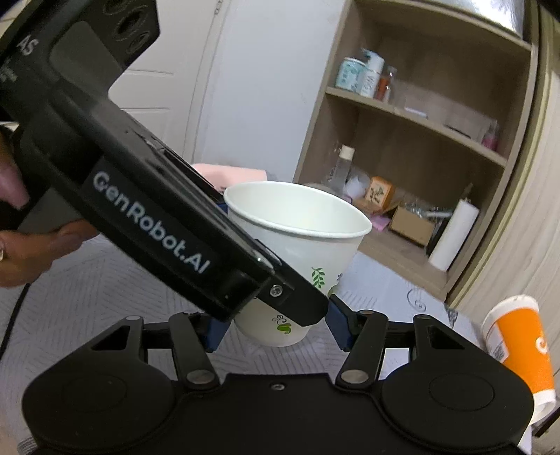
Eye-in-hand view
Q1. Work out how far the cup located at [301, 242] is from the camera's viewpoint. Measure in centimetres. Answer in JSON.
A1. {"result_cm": 9.4}

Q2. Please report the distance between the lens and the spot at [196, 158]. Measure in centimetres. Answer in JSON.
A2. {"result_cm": 137.9}

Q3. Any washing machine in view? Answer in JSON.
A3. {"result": false}

